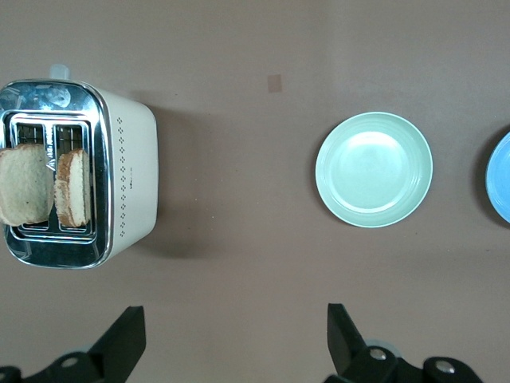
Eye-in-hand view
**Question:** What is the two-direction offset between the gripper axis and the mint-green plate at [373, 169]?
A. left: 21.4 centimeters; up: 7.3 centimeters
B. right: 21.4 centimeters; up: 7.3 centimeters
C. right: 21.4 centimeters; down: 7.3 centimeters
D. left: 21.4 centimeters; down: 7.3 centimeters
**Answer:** B

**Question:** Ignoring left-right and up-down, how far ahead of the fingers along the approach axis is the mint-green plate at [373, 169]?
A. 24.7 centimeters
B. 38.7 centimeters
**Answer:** B

